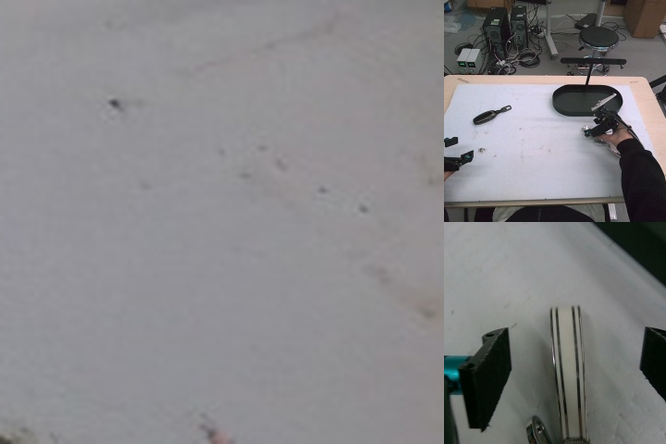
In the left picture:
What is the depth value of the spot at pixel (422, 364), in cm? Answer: ~24.2cm
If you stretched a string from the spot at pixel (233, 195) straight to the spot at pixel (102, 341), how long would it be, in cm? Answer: ~8.4cm
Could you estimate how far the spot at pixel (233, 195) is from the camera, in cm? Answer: ~27.4cm
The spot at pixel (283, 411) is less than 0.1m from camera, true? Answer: no
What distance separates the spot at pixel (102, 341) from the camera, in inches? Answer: ~8.1in
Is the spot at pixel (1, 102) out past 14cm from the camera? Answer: yes
